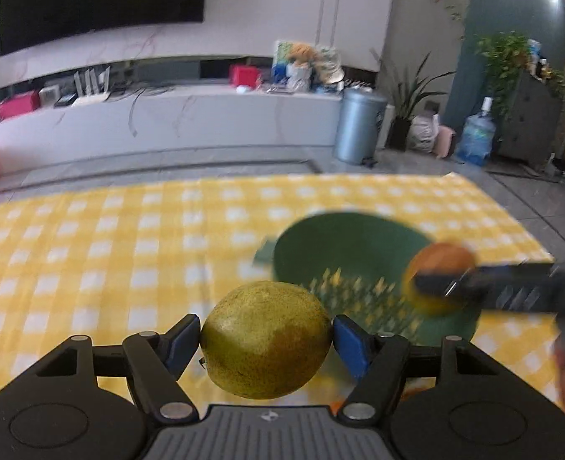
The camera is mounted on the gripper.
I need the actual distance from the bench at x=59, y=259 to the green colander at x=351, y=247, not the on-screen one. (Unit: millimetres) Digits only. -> 359
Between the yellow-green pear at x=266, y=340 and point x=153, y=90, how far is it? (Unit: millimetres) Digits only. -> 1677
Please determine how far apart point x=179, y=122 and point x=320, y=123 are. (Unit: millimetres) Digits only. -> 783
